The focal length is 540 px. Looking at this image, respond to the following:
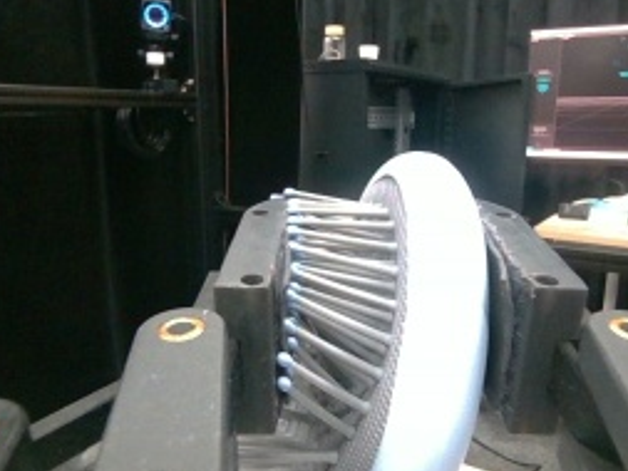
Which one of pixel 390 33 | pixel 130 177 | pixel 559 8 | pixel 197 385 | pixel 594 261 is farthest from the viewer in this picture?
pixel 390 33

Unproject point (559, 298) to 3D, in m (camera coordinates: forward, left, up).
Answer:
(0.074, -0.034, -0.009)

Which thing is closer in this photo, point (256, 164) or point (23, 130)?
point (23, 130)

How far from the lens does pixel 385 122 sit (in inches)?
81.49

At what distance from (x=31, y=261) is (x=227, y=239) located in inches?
19.85

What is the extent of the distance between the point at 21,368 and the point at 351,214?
4.641ft

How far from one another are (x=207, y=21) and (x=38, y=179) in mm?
591

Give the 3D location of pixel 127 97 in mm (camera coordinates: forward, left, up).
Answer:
(1339, 457, 339)

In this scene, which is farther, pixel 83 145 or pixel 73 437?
pixel 83 145

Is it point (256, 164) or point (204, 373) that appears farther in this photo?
point (256, 164)

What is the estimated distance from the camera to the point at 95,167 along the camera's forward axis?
1.382 metres

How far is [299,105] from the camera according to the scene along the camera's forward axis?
1429 millimetres

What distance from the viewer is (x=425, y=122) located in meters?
2.033

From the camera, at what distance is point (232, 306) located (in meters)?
0.077

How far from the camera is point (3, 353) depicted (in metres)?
1.260

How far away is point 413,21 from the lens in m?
2.075

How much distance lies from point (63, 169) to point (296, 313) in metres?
1.371

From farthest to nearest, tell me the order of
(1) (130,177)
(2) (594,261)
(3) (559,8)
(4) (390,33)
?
(4) (390,33), (3) (559,8), (1) (130,177), (2) (594,261)

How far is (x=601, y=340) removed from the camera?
0.067 meters

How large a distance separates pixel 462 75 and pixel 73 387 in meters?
1.664

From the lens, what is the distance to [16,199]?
123.6cm

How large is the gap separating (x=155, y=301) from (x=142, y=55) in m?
0.681

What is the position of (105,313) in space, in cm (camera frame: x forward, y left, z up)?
(146.2, 55.6, -20.9)
